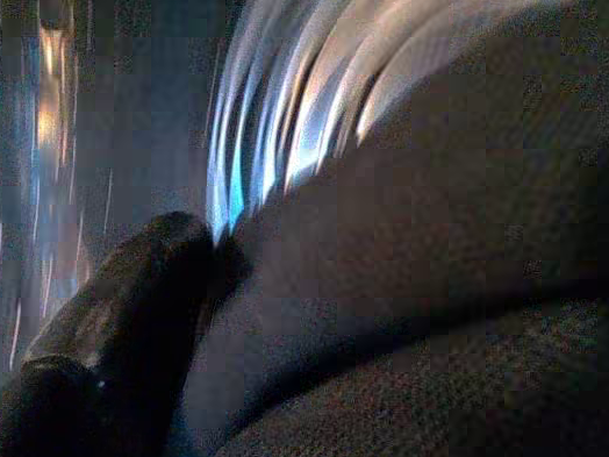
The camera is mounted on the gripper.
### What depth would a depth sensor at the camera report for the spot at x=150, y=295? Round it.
Depth: 3 inches.

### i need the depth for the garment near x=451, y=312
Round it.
Close to 2 inches.

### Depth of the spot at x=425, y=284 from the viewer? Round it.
About 2 inches from the camera.

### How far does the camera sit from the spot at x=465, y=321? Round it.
Roughly 2 inches.

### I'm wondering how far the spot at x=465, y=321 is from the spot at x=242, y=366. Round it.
Roughly 1 inch in a straight line.

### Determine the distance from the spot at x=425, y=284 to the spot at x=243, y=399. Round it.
It comes to 1 inch.

